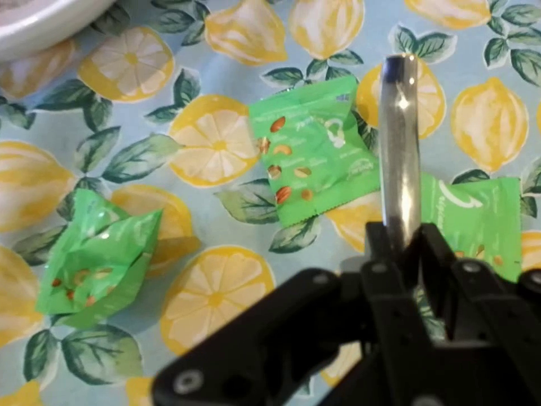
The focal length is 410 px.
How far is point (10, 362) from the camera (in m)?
0.263
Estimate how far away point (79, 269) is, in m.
0.264
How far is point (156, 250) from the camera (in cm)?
29.3
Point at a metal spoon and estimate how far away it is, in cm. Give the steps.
Position in the image: (399, 141)
Edge pixels: (396, 54), (401, 252)
Span in the image = sqrt((401 - 396)**2 + (252 - 54)**2) = 198 px
Actual span ~ 7.7 cm
Depth = focal length * actual span / span in the image = 410 * 7.7 / 198 = 15.9 cm
